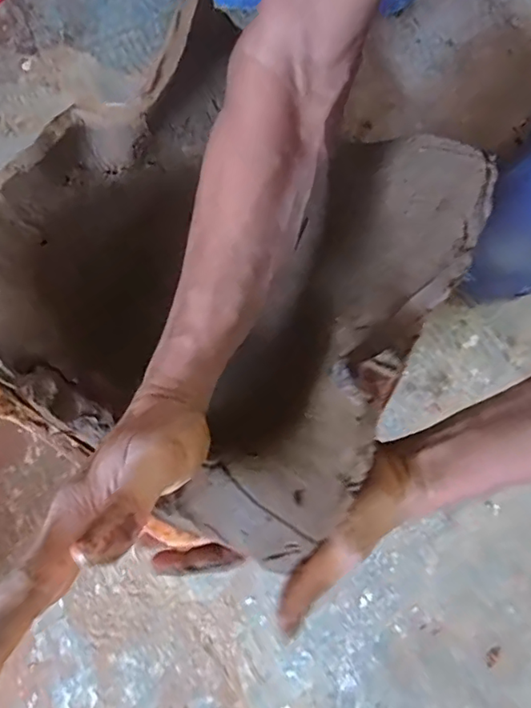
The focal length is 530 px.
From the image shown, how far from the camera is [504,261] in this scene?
19.63 inches

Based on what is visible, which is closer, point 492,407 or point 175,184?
point 492,407

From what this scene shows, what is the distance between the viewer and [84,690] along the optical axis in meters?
0.45

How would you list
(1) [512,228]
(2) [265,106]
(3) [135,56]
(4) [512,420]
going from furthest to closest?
(3) [135,56] → (1) [512,228] → (4) [512,420] → (2) [265,106]

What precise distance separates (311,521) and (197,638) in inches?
8.87

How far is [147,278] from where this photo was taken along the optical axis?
0.46m

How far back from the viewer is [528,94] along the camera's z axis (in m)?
0.59

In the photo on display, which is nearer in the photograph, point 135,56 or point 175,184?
point 175,184

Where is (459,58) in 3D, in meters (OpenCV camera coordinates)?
(0.215, -0.333, 0.596)

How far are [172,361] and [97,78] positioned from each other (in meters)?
0.41

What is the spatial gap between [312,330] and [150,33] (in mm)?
391

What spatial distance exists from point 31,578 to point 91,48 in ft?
1.80

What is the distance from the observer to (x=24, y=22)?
21.64 inches

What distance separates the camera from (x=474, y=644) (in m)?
0.49

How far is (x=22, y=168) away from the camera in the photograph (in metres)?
0.33

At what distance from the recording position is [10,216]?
1.114 feet

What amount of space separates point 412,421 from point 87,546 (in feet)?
1.18

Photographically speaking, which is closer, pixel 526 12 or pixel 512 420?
pixel 512 420

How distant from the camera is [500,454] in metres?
0.36

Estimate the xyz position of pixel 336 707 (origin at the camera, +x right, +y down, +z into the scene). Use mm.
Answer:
(56, 290, 473)

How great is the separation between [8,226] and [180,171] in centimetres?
16.2

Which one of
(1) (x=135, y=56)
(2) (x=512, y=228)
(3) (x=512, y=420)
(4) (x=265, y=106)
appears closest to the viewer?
(4) (x=265, y=106)

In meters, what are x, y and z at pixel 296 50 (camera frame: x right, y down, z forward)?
(0.018, -0.182, 0.307)
